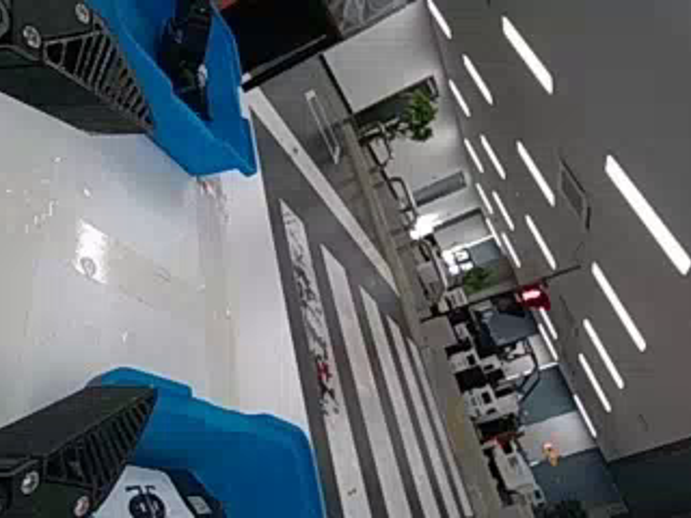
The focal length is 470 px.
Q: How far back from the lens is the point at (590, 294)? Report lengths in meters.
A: 6.969 meters
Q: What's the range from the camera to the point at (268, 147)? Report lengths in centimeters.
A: 384.2 centimeters
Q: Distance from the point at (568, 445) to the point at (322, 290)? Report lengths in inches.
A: 366.6 inches
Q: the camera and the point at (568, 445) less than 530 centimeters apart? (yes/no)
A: No
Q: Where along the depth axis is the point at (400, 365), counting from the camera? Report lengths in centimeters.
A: 523.0 centimeters
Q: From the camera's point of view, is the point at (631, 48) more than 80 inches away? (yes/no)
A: Yes
